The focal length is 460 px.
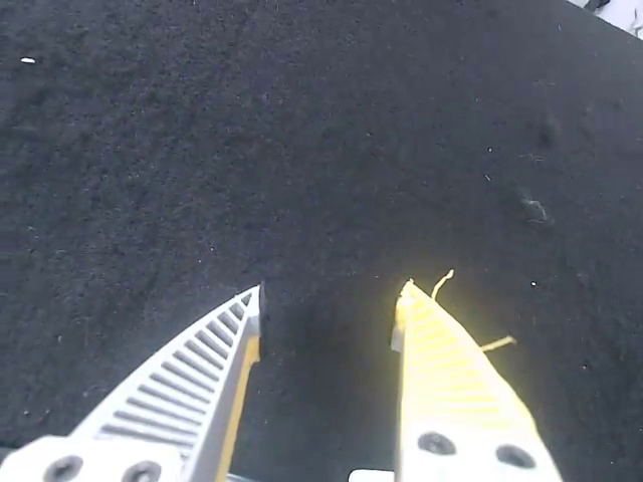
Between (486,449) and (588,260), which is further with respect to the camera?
(588,260)

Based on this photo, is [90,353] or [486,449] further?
[90,353]

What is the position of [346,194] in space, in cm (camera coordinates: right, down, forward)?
(1.8, -2.0, 22.6)

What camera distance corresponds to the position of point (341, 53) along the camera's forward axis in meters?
0.270

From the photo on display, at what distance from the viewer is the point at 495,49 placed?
31.1 cm

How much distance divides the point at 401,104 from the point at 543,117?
9.9cm

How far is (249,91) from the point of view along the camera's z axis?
0.238m

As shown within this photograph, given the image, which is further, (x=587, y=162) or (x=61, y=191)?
(x=587, y=162)

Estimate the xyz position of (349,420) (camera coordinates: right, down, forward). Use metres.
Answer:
(0.015, 0.072, 0.179)

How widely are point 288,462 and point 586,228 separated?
0.678 feet

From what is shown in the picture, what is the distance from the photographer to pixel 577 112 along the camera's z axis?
0.303 m

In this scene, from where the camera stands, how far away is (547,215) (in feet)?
0.838

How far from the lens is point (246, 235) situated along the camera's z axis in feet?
0.661

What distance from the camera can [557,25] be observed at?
343mm

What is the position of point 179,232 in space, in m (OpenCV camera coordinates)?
(-0.055, -0.001, 0.193)

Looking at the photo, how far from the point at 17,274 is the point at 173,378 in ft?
0.367

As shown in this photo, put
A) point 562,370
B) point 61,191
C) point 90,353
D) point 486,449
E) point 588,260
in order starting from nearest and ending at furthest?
point 486,449
point 90,353
point 61,191
point 562,370
point 588,260

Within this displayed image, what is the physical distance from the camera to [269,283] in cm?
19.5

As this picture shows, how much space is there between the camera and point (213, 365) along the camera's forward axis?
97mm

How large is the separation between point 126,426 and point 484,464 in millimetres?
60

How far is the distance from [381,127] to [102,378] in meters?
0.181

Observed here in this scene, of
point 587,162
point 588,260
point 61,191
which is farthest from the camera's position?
point 587,162

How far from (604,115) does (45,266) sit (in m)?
0.341
